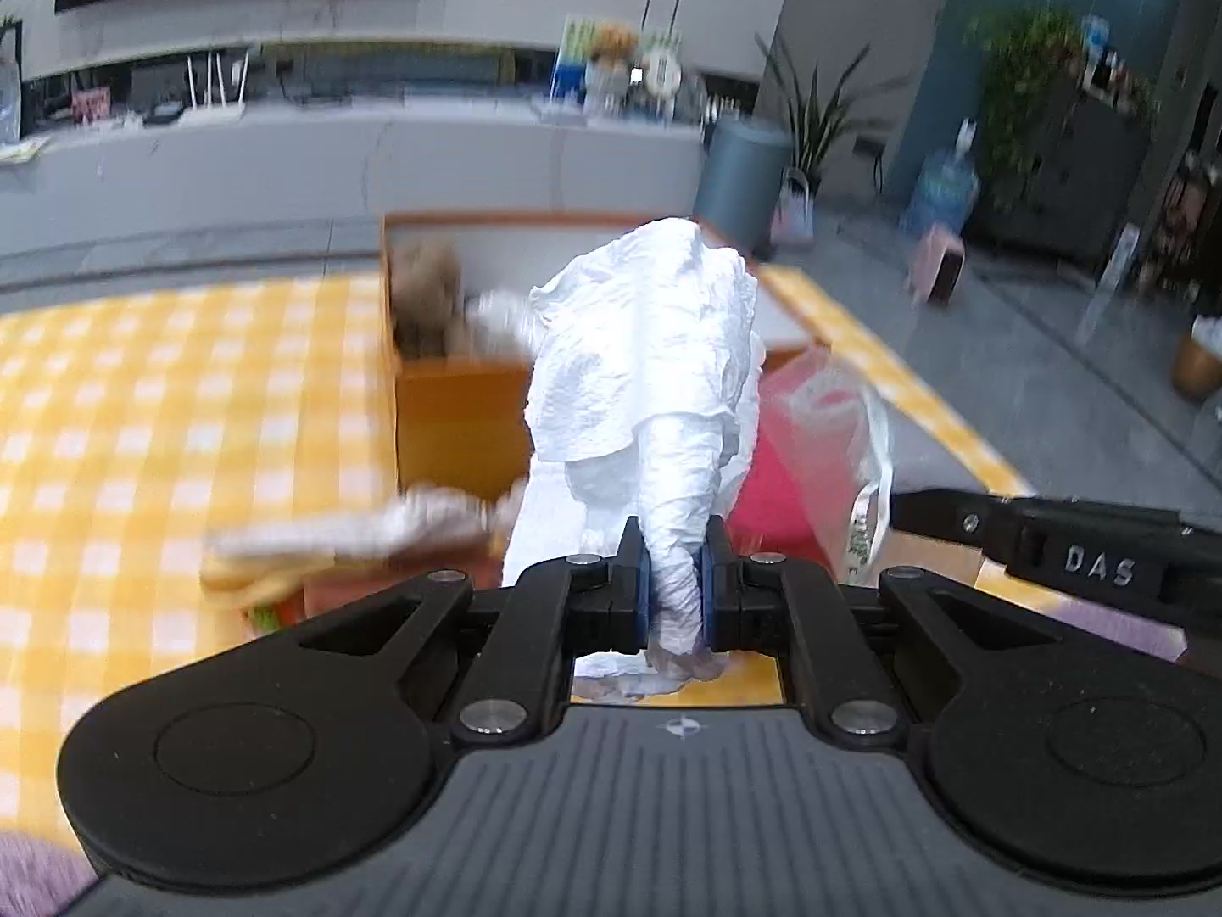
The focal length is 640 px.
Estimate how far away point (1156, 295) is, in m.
3.299
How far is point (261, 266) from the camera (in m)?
1.301
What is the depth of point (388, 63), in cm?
156.2
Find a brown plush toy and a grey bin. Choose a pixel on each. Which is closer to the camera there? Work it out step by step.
Brown plush toy: pixel (426, 271), depth ≈ 37.1 cm
Grey bin: pixel (751, 153), depth ≈ 170.0 cm
Compare the depths: 37.1 < 170.0
Closer to the camera: brown plush toy
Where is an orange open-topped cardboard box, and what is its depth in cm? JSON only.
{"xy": [459, 409], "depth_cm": 32.8}
